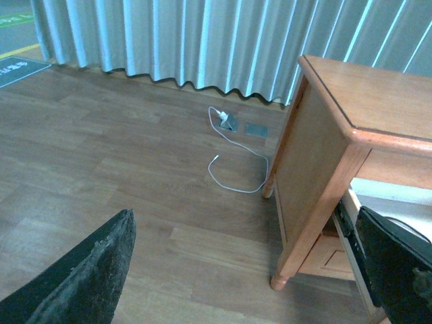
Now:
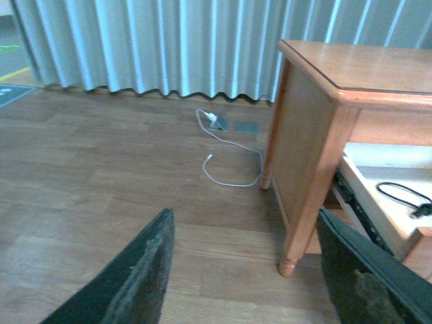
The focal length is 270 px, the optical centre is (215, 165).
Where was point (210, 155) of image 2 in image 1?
[217, 156]
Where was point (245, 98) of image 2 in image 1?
[259, 97]
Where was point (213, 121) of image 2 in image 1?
[224, 119]
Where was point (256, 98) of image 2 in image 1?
[270, 99]
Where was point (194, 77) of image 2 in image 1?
[210, 70]
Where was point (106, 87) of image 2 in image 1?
[124, 70]
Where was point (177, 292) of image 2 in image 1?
[169, 293]
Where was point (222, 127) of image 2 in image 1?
[232, 127]
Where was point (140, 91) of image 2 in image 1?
[155, 78]
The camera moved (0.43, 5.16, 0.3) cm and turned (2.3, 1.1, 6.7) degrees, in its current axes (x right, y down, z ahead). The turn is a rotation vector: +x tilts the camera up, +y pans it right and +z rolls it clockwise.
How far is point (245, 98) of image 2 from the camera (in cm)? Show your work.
Same point in image 1: (259, 97)
Lens distortion: small
Without the rotation = (259, 97) rotated by (-2.3, -1.1, -6.7) degrees = (246, 104)
Disparity in y = 104 - 98 = 6 px, too small to triangulate
Depth by eye ≈ 180.4 cm
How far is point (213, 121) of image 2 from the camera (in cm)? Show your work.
Same point in image 1: (224, 119)
Lens distortion: small
Without the rotation = (224, 119) rotated by (-2.3, -1.1, -6.7) degrees = (214, 130)
Disparity in y = 130 - 121 = 9 px, too small to triangulate
Depth by eye ≈ 145.1 cm
